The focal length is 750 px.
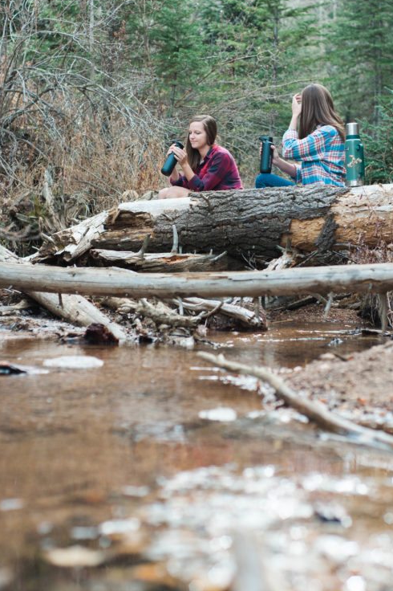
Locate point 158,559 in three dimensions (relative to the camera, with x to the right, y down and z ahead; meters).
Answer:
(-0.09, 0.61, 1.80)

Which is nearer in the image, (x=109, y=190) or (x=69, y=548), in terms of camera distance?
(x=69, y=548)

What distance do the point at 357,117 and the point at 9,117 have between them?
1530 cm

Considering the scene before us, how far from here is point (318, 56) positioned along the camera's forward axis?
1907cm

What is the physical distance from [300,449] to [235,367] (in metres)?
1.03

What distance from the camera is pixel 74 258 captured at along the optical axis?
21.7 feet

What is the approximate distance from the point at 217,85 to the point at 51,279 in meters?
12.0

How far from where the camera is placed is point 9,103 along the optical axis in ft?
27.7

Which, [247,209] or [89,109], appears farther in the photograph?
[89,109]

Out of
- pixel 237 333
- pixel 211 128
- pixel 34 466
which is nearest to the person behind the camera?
pixel 34 466

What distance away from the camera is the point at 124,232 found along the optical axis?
6.98 meters

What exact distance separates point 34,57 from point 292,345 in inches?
241

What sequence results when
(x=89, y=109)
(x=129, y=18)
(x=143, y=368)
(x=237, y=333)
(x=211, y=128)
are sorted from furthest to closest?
(x=129, y=18), (x=89, y=109), (x=211, y=128), (x=237, y=333), (x=143, y=368)

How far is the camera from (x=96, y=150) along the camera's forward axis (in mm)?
8792

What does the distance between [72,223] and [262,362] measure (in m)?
4.30

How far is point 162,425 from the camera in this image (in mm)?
3027

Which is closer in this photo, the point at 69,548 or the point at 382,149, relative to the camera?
the point at 69,548

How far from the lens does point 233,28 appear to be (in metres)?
17.1

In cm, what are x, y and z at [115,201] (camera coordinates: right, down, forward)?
(-93, -107, 862)

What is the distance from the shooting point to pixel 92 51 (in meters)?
10.1

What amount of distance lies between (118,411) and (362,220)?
3919 millimetres

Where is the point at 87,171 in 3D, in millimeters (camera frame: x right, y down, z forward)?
(-1246, -1421, 8628)

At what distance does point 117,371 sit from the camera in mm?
4244
